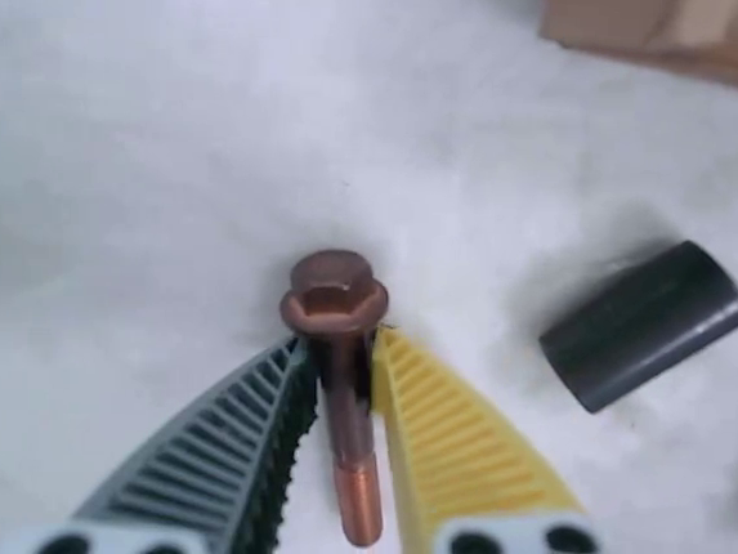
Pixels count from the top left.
The breadth of the loose sleeve is about 2 cm.
From one end to the other, the loose sleeve is roughly 3 cm.
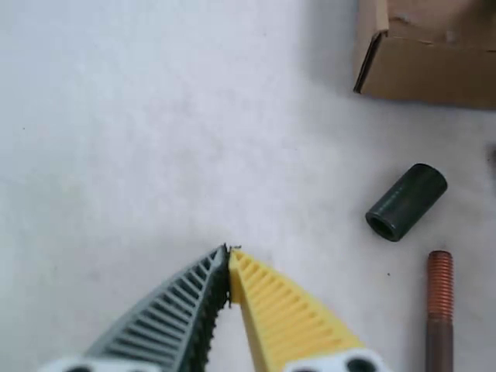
From one end to the other, the loose black sleeve is roughly 4 cm.
